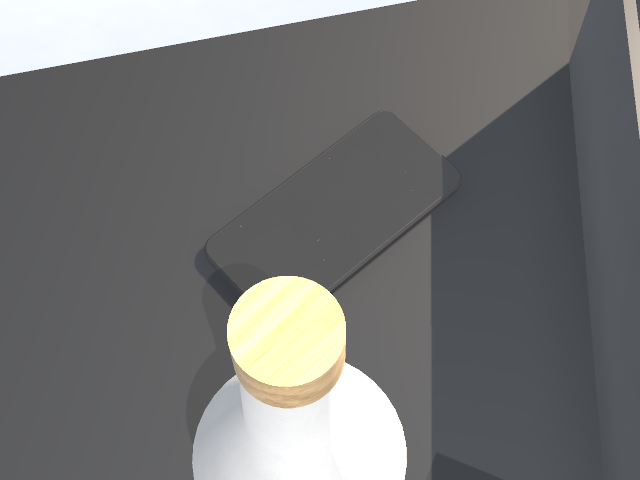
In this image, which is closer: the spot at <170, 187> or the spot at <234, 476>? Reply in plain English.
Answer:
Of the spot at <170, 187> and the spot at <234, 476>, the camera is closer to the spot at <234, 476>.
Estimate the distance between the camera and the spot at <290, 453>. Use mm. Reply in plain English.
Answer:
The depth at the spot at <290, 453> is 292 mm.
What's the depth of the spot at <136, 377> in this frame? Use mm. Reply in plain English.
Answer:
Judging by eye, the spot at <136, 377> is 560 mm from the camera.
How far into the scene is the spot at <529, 317>, counting from the camera? Use mm. Reply in plain English.
Answer:
In this image, the depth of the spot at <529, 317> is roughly 575 mm.
